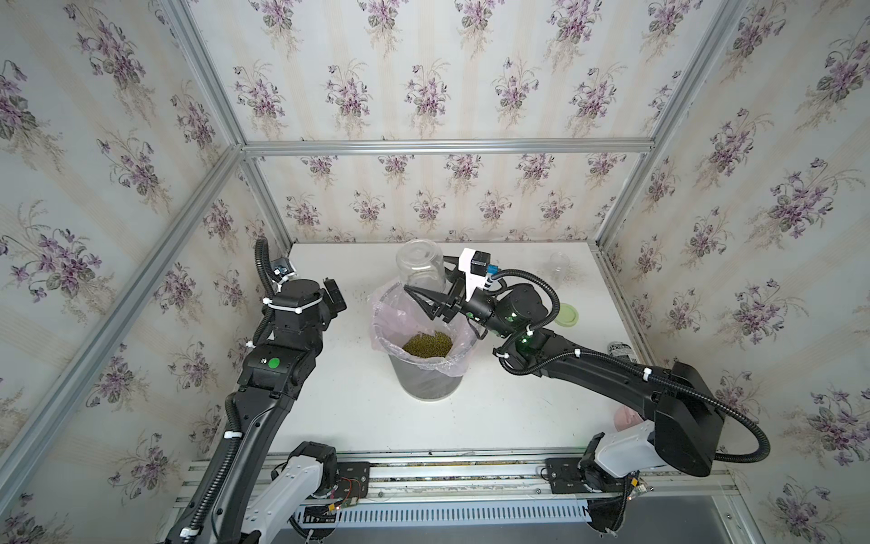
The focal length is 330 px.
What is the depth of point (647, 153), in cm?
98.6
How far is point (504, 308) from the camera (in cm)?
54.6
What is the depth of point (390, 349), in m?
0.671
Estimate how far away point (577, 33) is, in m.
0.794
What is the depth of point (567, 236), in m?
1.283
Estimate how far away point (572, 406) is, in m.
0.858
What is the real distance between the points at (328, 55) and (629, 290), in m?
1.159
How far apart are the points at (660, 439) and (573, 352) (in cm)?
15.3
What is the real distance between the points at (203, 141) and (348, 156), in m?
0.369
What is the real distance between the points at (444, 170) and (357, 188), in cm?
29.3
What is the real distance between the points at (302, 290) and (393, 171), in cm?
66.2
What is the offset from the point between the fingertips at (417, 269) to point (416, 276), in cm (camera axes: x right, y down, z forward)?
-0.4, 1.4, 4.0
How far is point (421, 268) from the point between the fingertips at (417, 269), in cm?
6.1
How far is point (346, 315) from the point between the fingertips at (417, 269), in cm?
17.8
